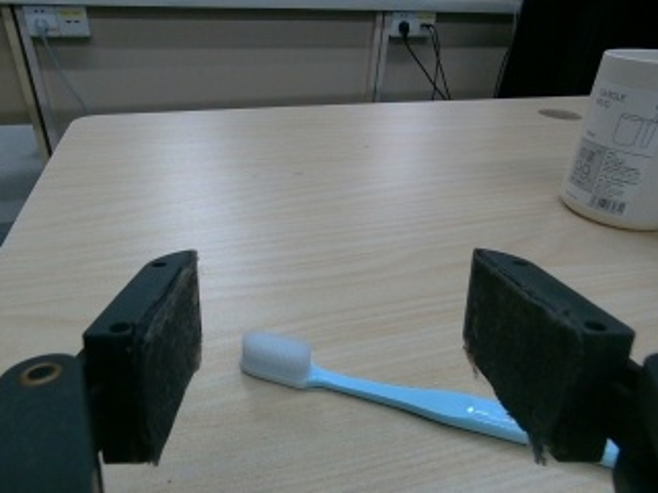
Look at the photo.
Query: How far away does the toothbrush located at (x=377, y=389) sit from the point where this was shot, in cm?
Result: About 15.7 centimeters.
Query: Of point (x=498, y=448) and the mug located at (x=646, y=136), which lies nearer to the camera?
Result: Point (x=498, y=448), by the look of it.
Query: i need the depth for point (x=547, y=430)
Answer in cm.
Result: The camera is 7.5 centimeters from point (x=547, y=430).
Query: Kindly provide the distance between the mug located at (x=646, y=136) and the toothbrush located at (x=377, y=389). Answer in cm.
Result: Somewhere around 22.1 centimeters.
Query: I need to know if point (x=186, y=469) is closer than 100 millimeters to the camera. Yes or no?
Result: No
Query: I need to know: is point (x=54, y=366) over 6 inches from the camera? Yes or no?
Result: No
